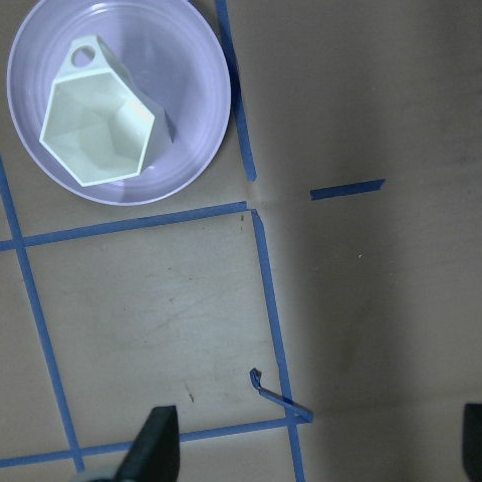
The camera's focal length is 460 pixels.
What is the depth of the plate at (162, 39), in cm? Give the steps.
Physical size ≈ 19.8 cm
Edge pixels: (9, 102), (229, 102)
Size in the image = 229 − 9 = 220 px
Depth = focal length × physical size ÷ size in the image = 460 × 19.8 ÷ 220 = 41.4 cm
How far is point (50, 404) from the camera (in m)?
0.501
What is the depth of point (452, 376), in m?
0.500
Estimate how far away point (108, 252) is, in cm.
46.9
